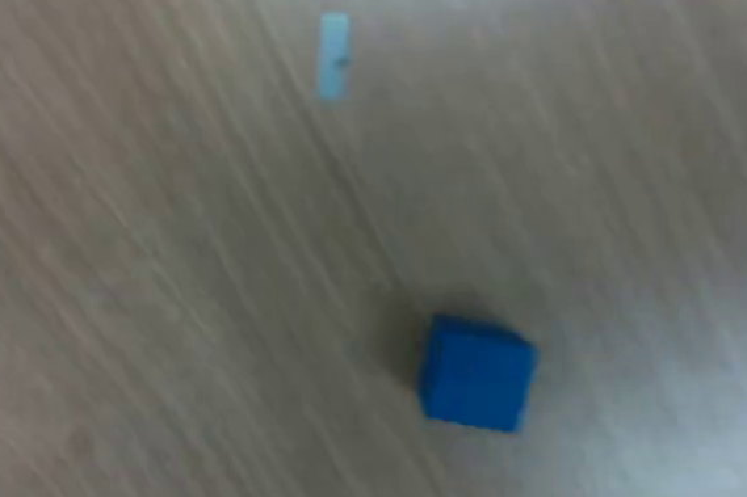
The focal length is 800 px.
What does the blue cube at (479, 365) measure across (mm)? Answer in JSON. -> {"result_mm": 30}
